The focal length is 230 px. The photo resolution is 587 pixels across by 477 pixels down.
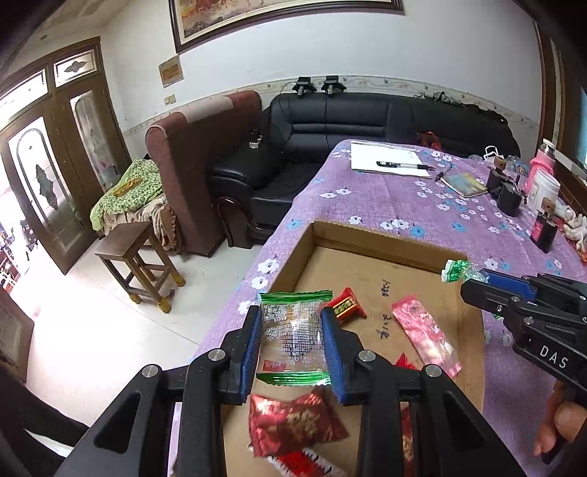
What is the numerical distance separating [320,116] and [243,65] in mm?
854

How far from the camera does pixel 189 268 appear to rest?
55.15 inches

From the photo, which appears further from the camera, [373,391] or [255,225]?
[255,225]

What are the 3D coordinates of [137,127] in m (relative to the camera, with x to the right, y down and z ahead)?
(-1.882, -1.551, 1.975)

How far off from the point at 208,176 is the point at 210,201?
162mm

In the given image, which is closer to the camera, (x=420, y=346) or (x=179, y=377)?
(x=179, y=377)

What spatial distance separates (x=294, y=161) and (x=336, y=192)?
1.168 meters

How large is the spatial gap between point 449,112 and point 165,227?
196.5 cm

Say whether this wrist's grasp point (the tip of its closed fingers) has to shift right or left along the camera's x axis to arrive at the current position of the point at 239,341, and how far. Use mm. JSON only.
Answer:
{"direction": "left", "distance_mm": 21}

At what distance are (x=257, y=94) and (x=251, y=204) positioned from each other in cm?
102.1

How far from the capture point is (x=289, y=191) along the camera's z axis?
45.06 inches

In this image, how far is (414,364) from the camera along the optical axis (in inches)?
6.44

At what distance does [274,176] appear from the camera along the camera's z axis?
128.3cm

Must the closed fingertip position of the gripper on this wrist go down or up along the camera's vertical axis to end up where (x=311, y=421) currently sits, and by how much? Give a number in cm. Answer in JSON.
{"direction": "down", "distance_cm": 8.2}

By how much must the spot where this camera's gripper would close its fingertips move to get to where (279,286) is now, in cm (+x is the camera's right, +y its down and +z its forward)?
(-1.0, -0.2, 8.6)

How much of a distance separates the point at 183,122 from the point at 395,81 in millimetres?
1374

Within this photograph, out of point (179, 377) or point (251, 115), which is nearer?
point (179, 377)

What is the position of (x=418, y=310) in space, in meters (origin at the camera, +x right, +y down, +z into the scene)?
(0.125, 0.056, 0.190)

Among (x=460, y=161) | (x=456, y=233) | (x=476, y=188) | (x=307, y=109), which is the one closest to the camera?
(x=456, y=233)

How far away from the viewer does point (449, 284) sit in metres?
0.220

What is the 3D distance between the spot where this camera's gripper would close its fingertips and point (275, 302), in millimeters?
14

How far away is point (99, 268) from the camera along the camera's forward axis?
60.97 inches

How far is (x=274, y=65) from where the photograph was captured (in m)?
1.260

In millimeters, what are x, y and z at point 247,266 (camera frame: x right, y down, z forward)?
(-261, 85, 1359)

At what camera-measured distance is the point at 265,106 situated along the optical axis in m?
1.524

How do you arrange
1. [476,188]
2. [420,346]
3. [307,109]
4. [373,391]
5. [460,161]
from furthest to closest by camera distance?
[307,109], [460,161], [476,188], [420,346], [373,391]

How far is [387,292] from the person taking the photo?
0.225 metres
